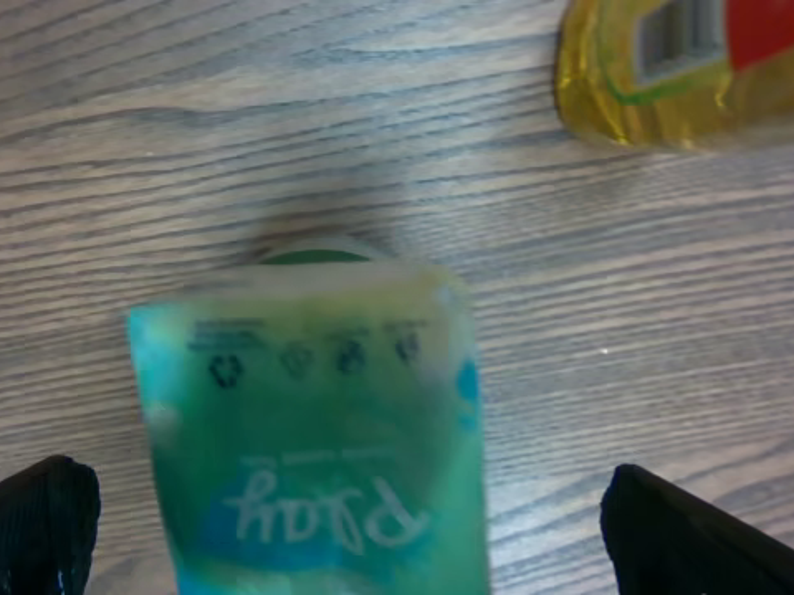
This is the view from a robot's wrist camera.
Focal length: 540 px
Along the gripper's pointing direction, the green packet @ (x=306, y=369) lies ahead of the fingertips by 1 cm.
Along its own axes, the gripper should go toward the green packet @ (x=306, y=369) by 1 cm left and 2 cm up.
